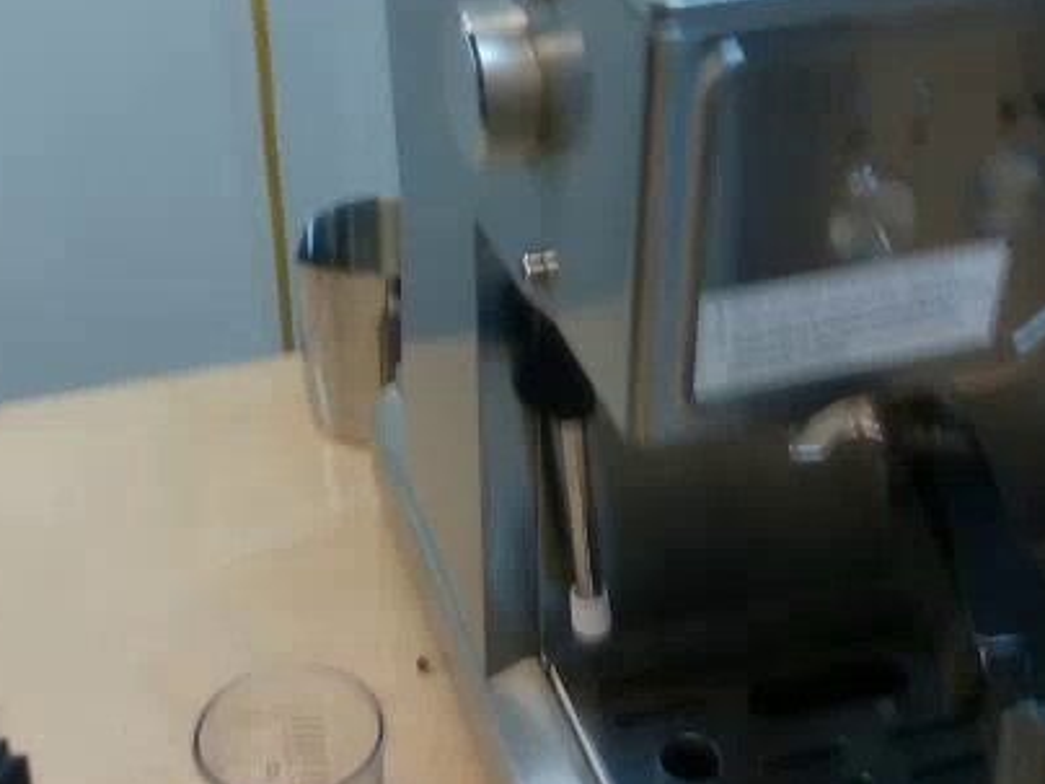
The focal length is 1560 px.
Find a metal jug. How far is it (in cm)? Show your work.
Location: (342, 304)
Edge pixels: (347, 200), (347, 441)
Size in pixels = 441 - 200 = 241 px
Physical size ~ 10.7 cm
Depth = focal length * physical size / size in pixels = 1560 * 10.7 / 241 = 69.3 cm
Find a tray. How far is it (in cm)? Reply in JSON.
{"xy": [847, 782], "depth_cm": 47.3}
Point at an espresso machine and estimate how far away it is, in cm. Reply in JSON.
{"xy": [795, 472], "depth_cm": 49.3}
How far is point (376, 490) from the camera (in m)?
0.678
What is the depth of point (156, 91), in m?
0.789
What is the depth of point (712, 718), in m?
0.495
